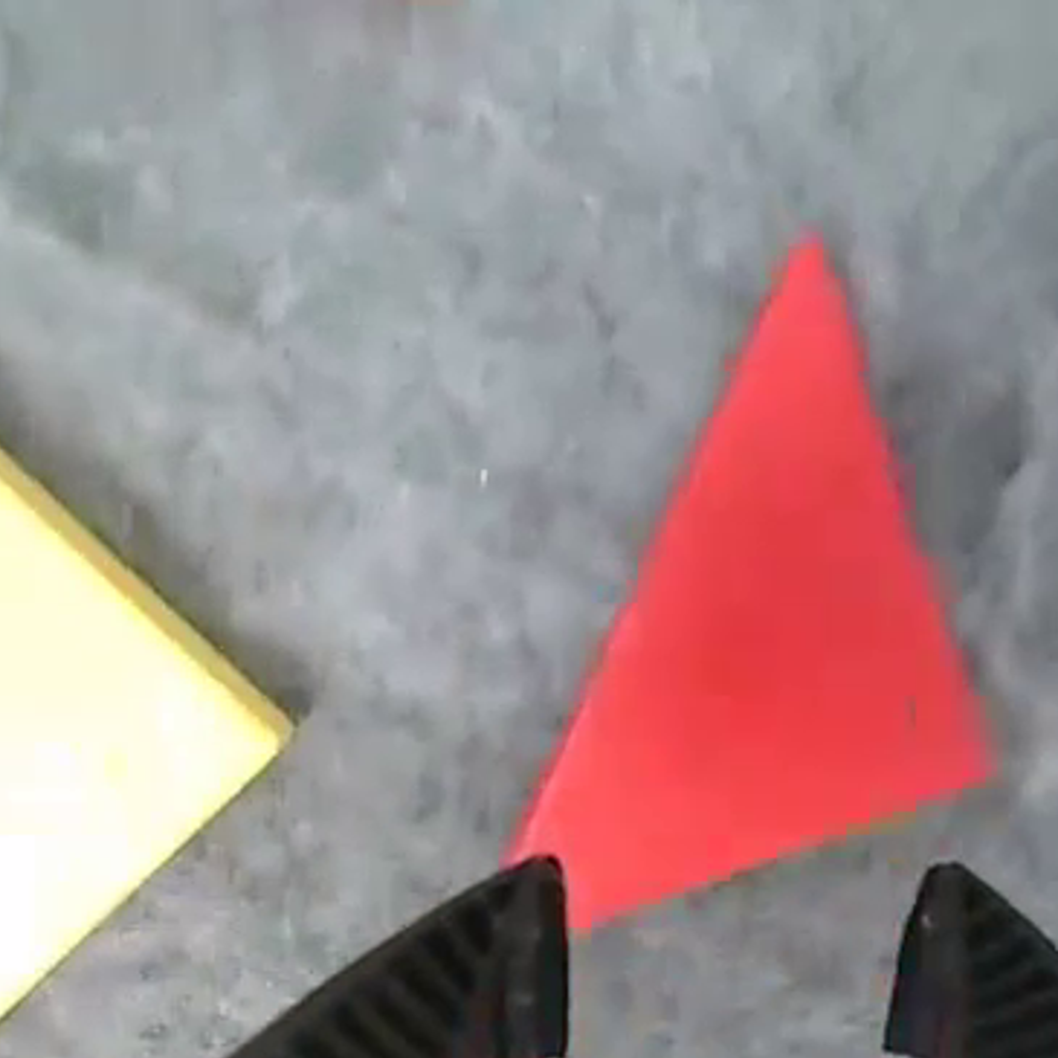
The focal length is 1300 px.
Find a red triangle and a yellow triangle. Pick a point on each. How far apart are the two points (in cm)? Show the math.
Red triangle: pixel (781, 627), depth ≈ 16.4 cm
Yellow triangle: pixel (4, 743), depth ≈ 15.6 cm
Gap across the image ≈ 9.4 cm
Depth gap = 16.4 − 15.6 = 0.8 cm
Total distance = √(gap across the image² + depth gap²) = √(9.4² + 0.8²) = 9.4 cm
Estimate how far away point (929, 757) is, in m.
0.168
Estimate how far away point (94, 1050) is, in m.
0.173
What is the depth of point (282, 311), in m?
0.155
